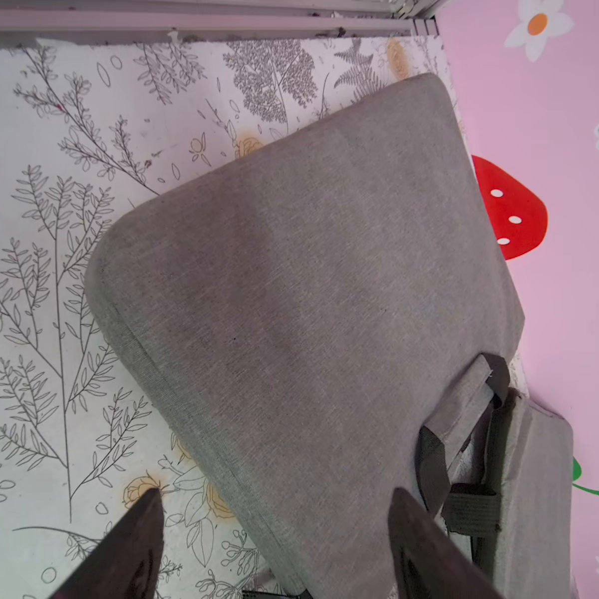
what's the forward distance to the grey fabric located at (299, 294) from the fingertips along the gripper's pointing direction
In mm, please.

roughly 116 mm

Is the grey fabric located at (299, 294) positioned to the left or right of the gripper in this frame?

right

